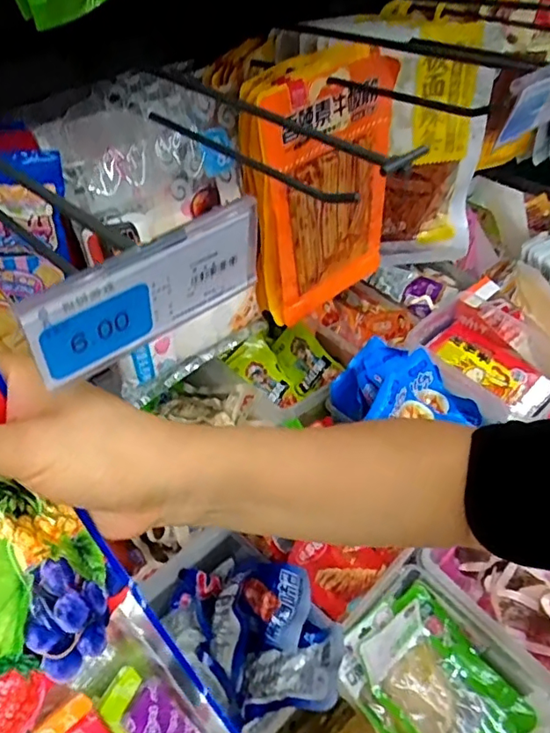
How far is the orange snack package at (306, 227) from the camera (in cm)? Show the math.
Edge pixels: (320, 51), (292, 326)
Physical span: about 27.2 cm
Apparent span = sqrt((320 - 292)^2 + (326 - 51)^2) = 276 px
Focal length: about 560 px
Depth = focal length * physical span / apparent span = 560 * 27.2 / 276 = 55.2 cm
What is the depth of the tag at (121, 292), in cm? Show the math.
Edge pixels: (29, 350), (256, 240)
Physical span: about 9.7 cm
Apparent span = sqrt((256 - 29)^2 + (350 - 240)^2) = 252 px
Depth = focal length * physical span / apparent span = 560 * 9.7 / 252 = 21.6 cm
